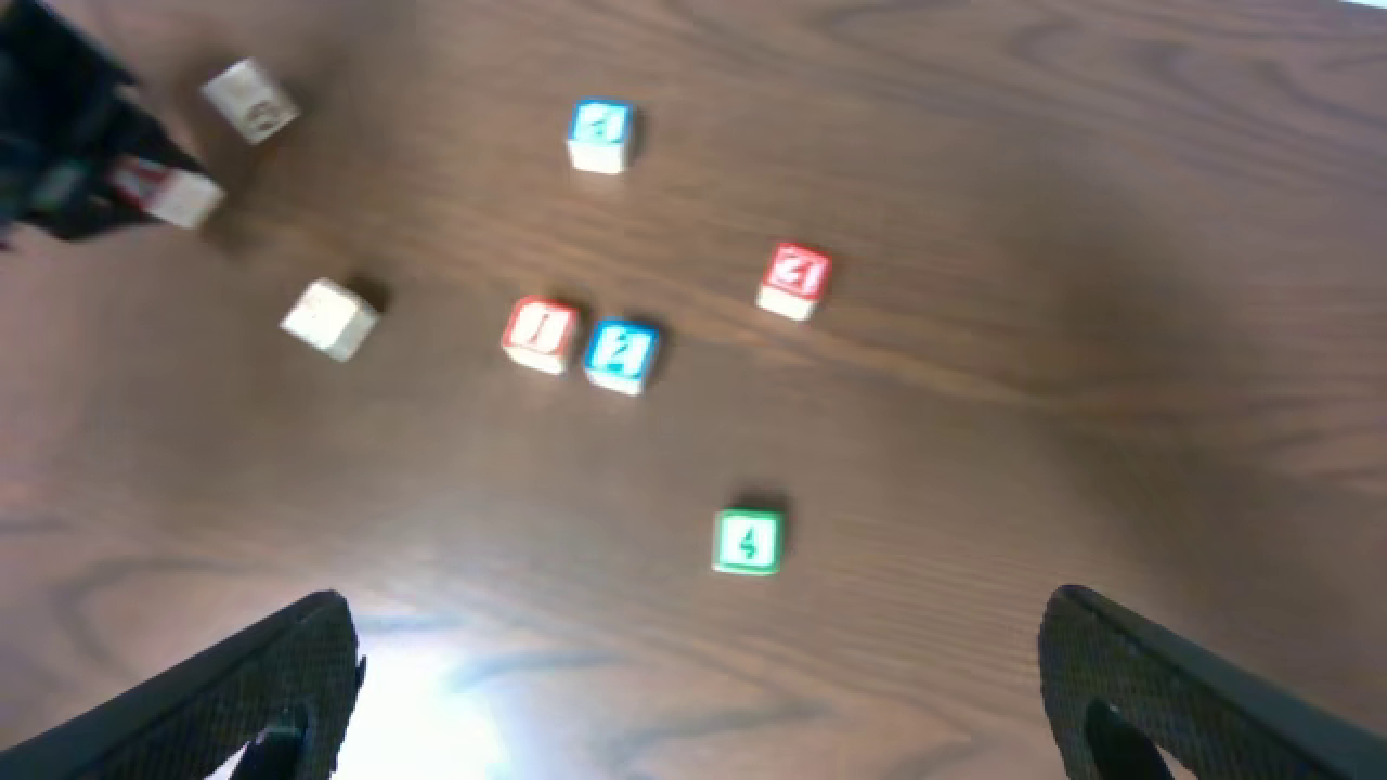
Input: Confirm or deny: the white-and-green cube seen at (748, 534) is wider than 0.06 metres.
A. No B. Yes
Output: A.
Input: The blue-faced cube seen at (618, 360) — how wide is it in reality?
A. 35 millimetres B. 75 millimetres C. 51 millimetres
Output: A.
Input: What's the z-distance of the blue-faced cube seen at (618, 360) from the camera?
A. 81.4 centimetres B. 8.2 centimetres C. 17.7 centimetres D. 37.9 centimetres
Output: D.
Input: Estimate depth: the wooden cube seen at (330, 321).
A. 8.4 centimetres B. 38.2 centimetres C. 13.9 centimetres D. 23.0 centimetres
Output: B.
